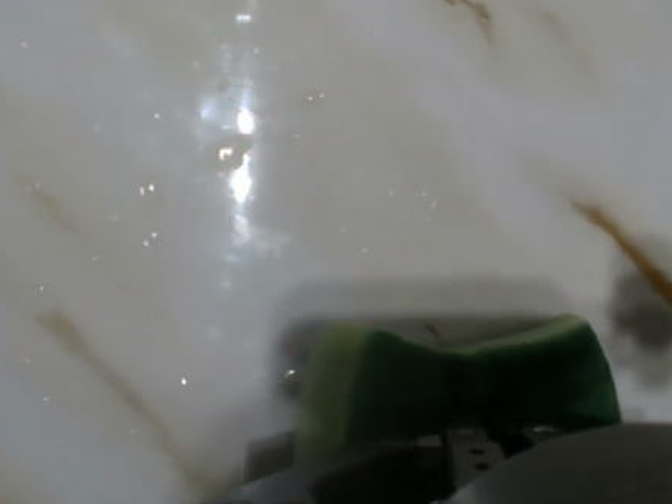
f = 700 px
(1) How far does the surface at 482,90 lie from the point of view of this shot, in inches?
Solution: That's 9.2 inches.
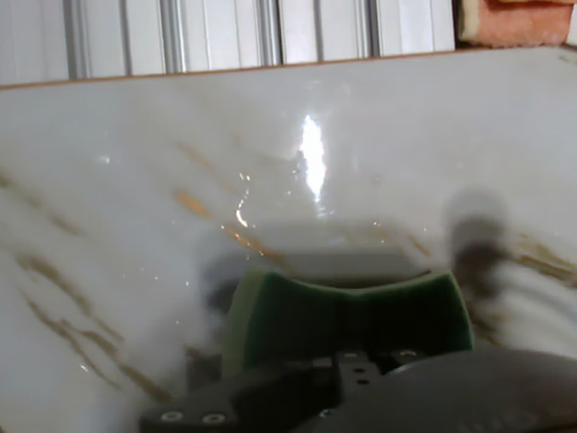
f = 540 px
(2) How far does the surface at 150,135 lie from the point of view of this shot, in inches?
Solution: That's 9.9 inches.
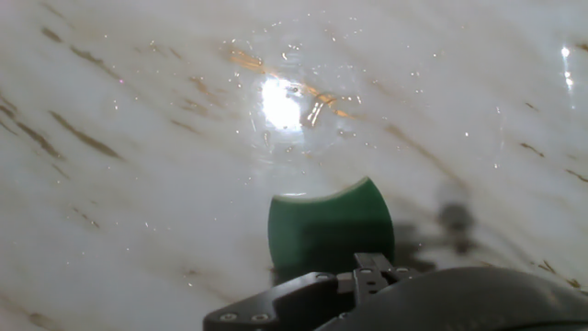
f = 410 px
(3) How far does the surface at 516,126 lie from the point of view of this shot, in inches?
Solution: That's 14.0 inches.
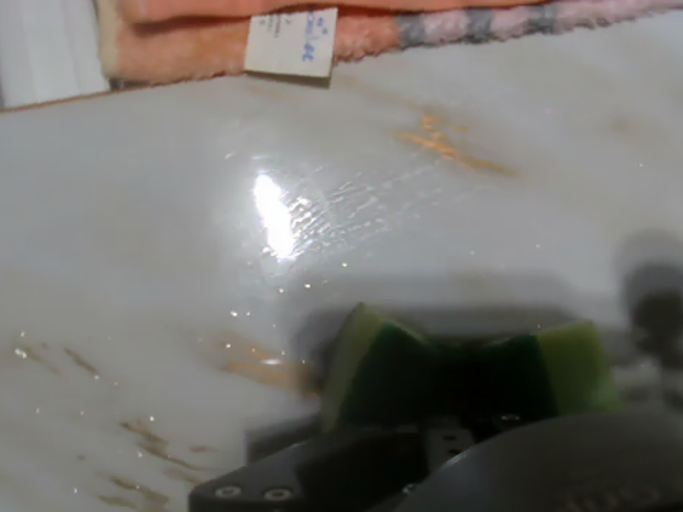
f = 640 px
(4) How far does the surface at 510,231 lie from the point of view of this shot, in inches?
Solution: That's 8.6 inches.
